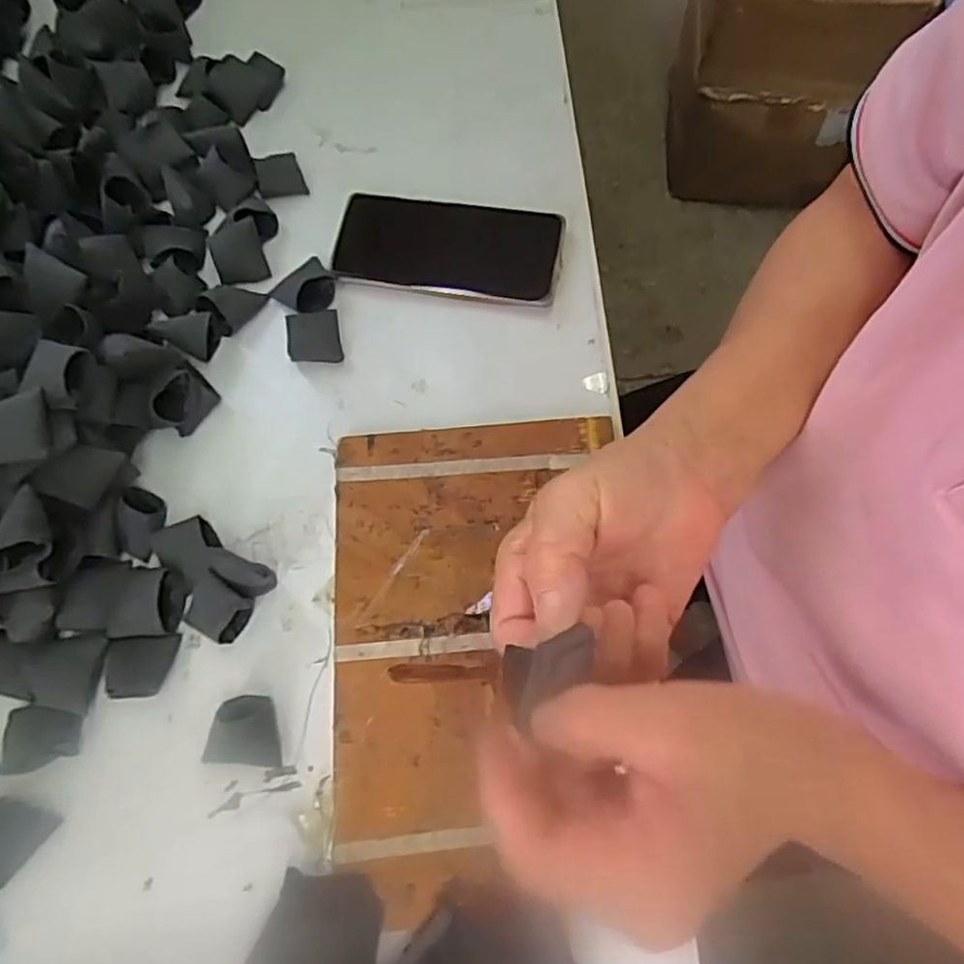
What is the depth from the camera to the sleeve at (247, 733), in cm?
37.9
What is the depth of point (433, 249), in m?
0.473
